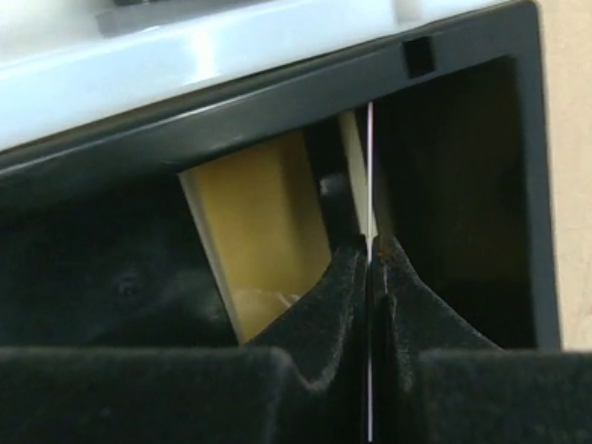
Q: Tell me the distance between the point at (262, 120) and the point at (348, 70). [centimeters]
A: About 1.8 cm.
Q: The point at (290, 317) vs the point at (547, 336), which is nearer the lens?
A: The point at (290, 317).
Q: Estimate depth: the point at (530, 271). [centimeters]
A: About 15.2 cm.
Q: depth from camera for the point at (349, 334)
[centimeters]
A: About 8.6 cm.
